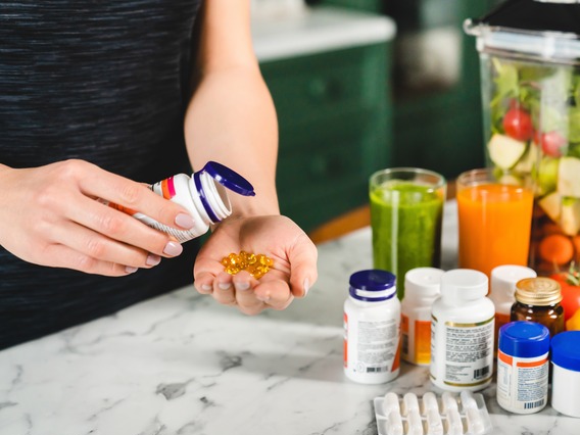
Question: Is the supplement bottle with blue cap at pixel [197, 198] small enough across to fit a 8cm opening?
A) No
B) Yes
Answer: B

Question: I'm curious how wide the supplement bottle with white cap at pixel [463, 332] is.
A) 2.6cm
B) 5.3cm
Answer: B

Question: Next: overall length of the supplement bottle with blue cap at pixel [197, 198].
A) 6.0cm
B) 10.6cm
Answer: B

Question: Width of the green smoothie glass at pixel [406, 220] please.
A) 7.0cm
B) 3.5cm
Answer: A

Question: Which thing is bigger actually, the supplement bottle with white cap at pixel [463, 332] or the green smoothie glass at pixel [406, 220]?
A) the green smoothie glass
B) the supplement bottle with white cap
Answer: A

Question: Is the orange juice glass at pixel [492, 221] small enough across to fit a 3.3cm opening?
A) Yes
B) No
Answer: B

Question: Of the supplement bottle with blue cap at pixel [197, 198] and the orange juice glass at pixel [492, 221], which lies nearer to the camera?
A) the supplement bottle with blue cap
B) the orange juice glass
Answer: A

